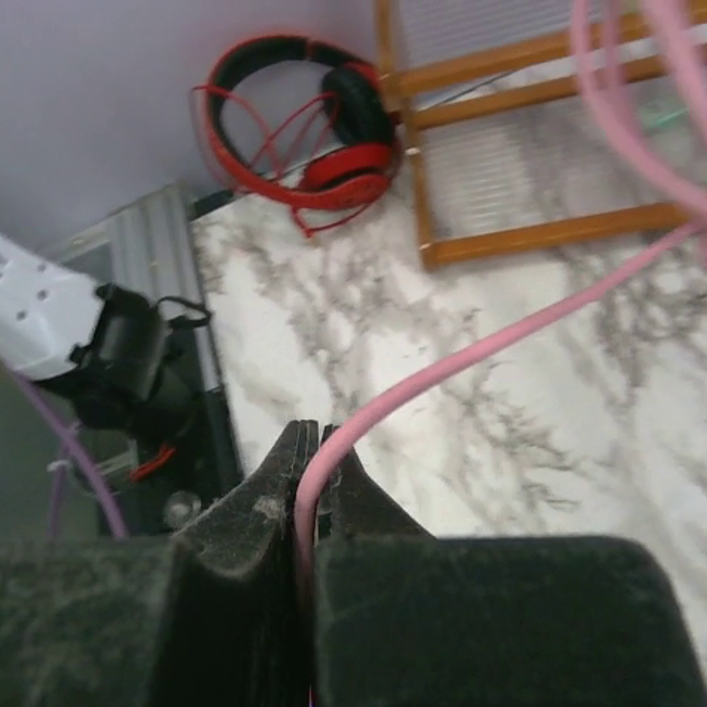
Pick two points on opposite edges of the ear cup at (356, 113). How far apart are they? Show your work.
True size ~ 7.8 cm
Opposite edges: (337, 67), (369, 142)
Apparent size = sqrt((369 - 337)**2 + (142 - 67)**2) = 82 px
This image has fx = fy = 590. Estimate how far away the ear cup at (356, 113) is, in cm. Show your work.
Distance from the camera = focal length * true size / apparent size = 590 * 7.8 / 82 = 56.1 cm
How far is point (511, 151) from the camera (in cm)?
53.9
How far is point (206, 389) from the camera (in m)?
0.511
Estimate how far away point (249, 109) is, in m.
0.573
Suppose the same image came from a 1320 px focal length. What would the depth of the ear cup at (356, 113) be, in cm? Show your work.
Distance from the camera = focal length * true size / apparent size = 1320 * 7.8 / 82 = 125.6 cm
